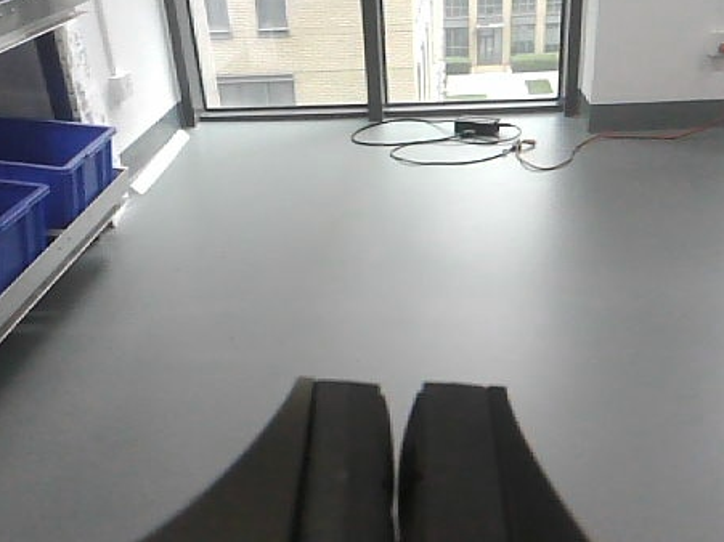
Less than 0.7 m from the camera: is that where the point at (48, 483) is? No.
What is the direct line distance between the point at (48, 483) and the point at (423, 202)? 1.37 m.
Could you check which is nearer to the camera, the point at (101, 420) or the point at (90, 271)? The point at (101, 420).
What depth does the camera see the point at (511, 273) at? 2.00 m.
Checking: how far is the point at (423, 202) from my camera right now? 2.43 m.
